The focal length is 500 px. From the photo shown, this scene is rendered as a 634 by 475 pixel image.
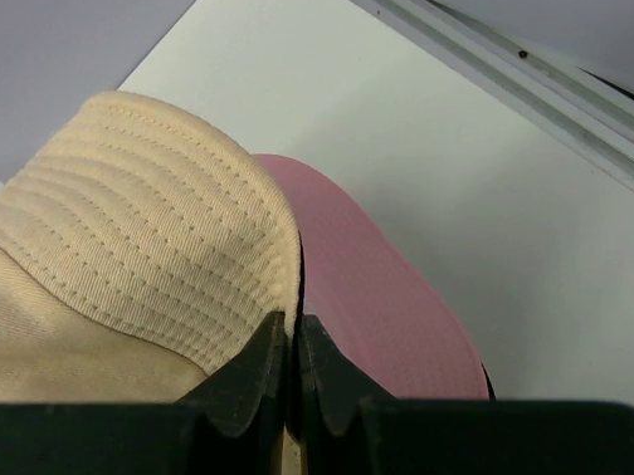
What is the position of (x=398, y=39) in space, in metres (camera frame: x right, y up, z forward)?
(0.073, 0.178, 0.454)

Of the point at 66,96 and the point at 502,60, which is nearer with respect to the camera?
the point at 502,60

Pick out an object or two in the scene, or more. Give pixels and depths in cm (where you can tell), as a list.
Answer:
- metal rail (522, 67): 42.0 cm
- pink hat (371, 294)

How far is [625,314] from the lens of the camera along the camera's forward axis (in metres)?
0.319

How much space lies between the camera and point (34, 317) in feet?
0.540

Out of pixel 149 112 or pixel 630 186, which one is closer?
pixel 149 112

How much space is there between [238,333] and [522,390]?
243 millimetres

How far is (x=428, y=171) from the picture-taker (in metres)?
0.402

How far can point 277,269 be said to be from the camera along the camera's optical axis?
14.8 cm

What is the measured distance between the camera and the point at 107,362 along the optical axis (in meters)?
0.161

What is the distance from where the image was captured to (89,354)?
161mm

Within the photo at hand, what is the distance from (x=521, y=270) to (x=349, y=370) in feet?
0.949

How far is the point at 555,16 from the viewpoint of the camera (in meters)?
0.385

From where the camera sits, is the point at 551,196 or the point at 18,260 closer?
the point at 18,260

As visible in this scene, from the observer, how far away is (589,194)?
349 mm

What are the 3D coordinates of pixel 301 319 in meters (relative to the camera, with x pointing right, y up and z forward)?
(-0.004, -0.022, 0.130)

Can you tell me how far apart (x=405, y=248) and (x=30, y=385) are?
287mm

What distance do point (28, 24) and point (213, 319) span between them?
0.496 meters
